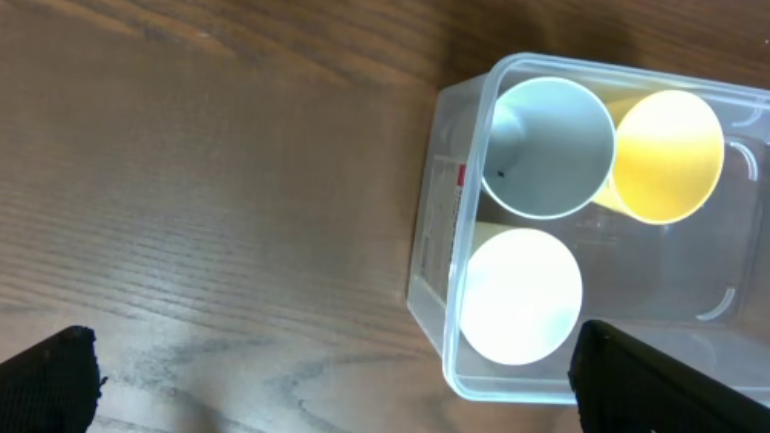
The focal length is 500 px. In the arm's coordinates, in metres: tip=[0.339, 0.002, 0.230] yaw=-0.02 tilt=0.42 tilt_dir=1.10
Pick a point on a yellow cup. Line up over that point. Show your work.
Yellow cup: pixel (666, 172)
Where the gripper would land: (254, 195)
Offset right in the picture ≈ 0.250 m
Offset up in the picture ≈ 0.020 m
Picture right, in the arm's axes = (cos(yaw), sin(yaw)) = (cos(-0.02), sin(-0.02)) = (1.000, -0.020)
Picture up, in the arm's axes = (-sin(yaw), cos(yaw)) = (0.020, 1.000)
Move = offset right × picture right + offset up × picture up = 0.250 × (1.000, -0.020) + 0.020 × (0.020, 1.000) = (0.250, 0.015) m
Goal = tip + move = (0.339, 0.002) + (0.250, 0.015) = (0.589, 0.017) m
Distance to move = √(0.250² + 0.015²) = 0.250 m
Lined up before the move (within 0.02 m)? 0.250 ≥ 0.02, so no
